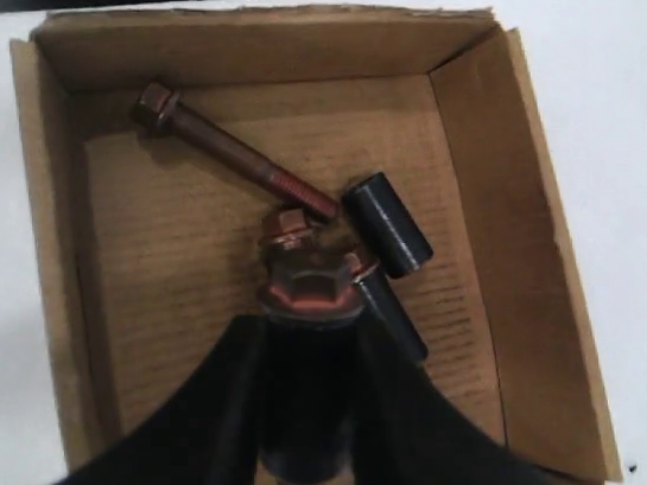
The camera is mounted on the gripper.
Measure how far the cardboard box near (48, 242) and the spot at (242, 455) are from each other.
7.6 cm
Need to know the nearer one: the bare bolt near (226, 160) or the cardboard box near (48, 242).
the cardboard box
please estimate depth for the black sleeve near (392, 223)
18.9 cm
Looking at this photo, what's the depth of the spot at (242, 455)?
8.7 cm
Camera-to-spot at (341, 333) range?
10.4 cm
